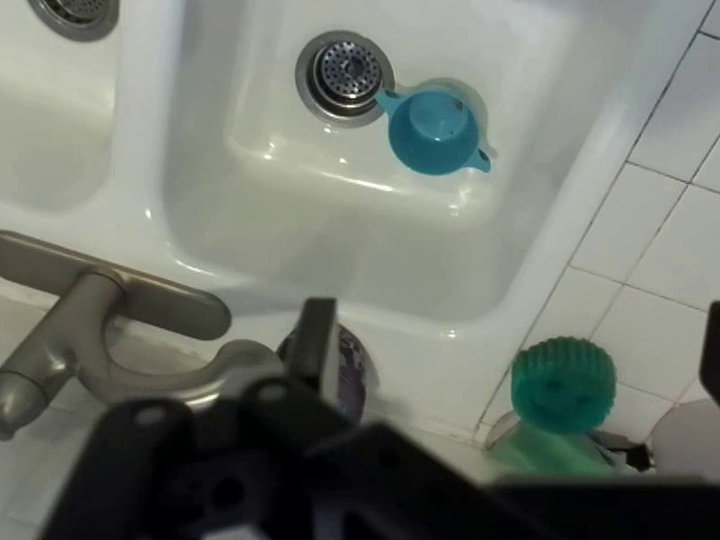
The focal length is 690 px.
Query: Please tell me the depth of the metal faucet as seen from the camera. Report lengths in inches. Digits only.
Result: 25.3
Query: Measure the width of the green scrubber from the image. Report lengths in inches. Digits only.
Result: 3.8
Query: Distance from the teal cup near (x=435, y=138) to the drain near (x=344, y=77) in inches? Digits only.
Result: 4.8
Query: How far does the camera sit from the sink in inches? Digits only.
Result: 30.3
